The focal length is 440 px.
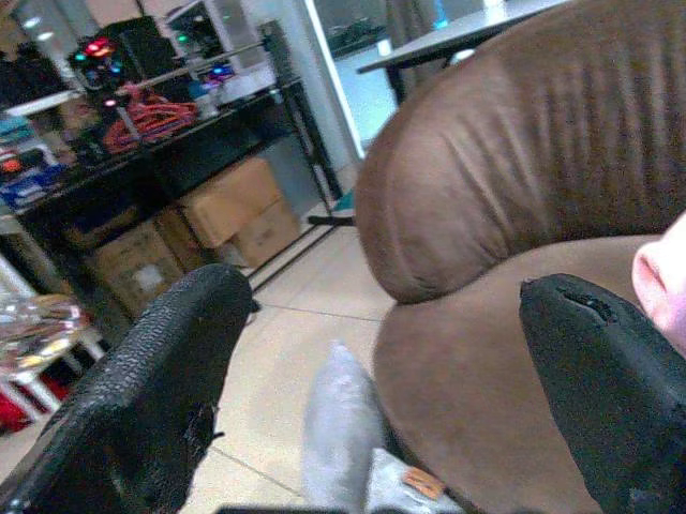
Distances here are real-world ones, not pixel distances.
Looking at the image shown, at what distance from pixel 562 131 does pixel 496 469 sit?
0.519 m

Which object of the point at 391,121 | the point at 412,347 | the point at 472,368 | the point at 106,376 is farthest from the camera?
the point at 391,121

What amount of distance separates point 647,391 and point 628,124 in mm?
723

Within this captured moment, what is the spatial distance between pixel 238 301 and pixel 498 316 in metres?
0.566

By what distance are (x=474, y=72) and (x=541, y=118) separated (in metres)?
0.137

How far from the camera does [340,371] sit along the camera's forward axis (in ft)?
2.197

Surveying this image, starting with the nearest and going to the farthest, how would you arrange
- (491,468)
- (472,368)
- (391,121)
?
1. (491,468)
2. (472,368)
3. (391,121)

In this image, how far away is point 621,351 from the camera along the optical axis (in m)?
0.067

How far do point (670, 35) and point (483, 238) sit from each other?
37.8 cm

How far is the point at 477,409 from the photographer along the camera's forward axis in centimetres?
49.3

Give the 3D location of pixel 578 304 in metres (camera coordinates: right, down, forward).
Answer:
(0.042, 0.009, 0.079)

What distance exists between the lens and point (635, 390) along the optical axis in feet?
0.208

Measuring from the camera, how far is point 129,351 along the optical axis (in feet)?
0.211

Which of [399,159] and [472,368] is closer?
[472,368]

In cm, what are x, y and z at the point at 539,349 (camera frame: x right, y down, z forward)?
(4.2, 2.0, 9.3)

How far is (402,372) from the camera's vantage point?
0.610 metres

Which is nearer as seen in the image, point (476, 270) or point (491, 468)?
point (491, 468)

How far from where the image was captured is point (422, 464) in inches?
20.34

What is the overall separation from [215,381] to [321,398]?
0.589 metres

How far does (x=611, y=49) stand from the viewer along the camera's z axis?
645 millimetres

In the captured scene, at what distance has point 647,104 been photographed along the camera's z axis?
0.624m

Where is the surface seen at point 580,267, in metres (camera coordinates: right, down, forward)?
(0.350, 0.015, 0.649)

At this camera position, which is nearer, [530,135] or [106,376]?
[106,376]
